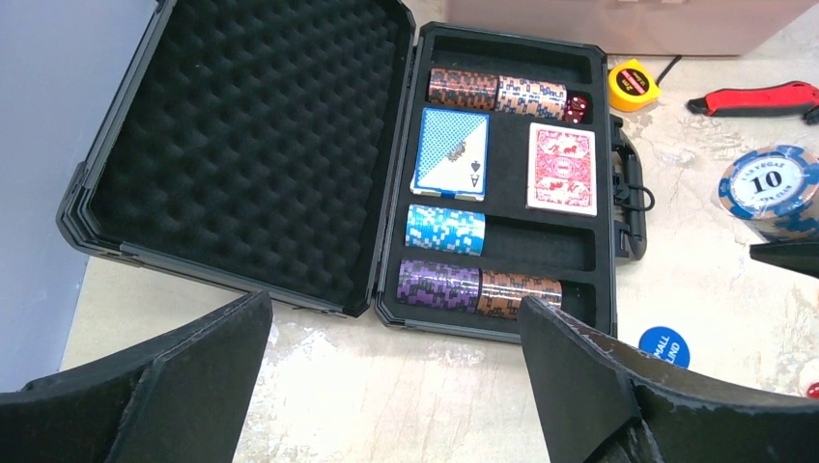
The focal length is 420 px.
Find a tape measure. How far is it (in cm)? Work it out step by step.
Position in the image: (633, 87)
Edge pixels: (619, 66), (640, 108)
Span in the image = sqrt((640 - 619)^2 + (108 - 66)^2) = 47 px
True span ≈ 5.8 cm
Distance = focal length * true span / span in the image = 420 * 5.8 / 47 = 51.8 cm
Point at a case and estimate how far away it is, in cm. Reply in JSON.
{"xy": [237, 192], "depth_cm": 30.1}
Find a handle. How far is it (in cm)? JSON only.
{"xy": [789, 98], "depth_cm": 49.3}
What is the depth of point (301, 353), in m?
0.39
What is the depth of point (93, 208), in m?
0.22
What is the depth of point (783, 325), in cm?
42.0
